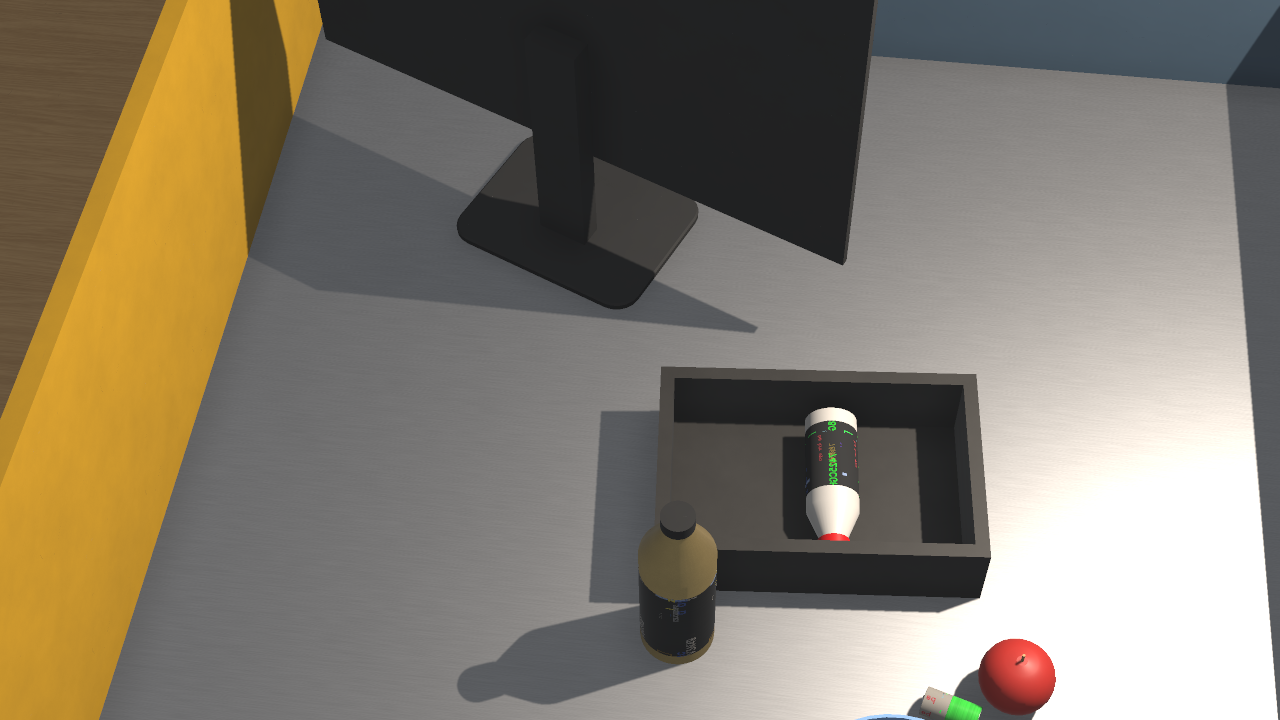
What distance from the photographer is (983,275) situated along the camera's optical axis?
1.934 meters

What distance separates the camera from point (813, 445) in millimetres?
1759

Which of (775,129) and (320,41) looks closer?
(775,129)

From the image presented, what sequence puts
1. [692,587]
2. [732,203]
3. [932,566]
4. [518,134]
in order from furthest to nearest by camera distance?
[518,134] > [732,203] > [932,566] > [692,587]

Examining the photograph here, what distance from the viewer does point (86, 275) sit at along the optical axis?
5.010ft

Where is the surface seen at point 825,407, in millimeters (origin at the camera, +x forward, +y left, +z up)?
(1800, -180, -46)

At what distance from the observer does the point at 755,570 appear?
1687 millimetres

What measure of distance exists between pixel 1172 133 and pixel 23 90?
1.847 meters

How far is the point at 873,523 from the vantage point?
1.756 m

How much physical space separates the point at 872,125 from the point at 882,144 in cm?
3.0

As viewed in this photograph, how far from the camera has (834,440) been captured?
5.750ft

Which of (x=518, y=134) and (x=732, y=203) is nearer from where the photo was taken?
(x=732, y=203)

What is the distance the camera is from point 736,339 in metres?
1.889

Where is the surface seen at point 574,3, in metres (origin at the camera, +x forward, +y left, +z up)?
(1.716, 0.060, 0.329)

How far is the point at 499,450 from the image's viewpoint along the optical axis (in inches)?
71.42

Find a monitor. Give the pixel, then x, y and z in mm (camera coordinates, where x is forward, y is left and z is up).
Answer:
(645, 110), at (1775, -5, 238)

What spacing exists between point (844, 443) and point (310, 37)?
81.2cm

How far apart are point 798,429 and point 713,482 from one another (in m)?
0.104
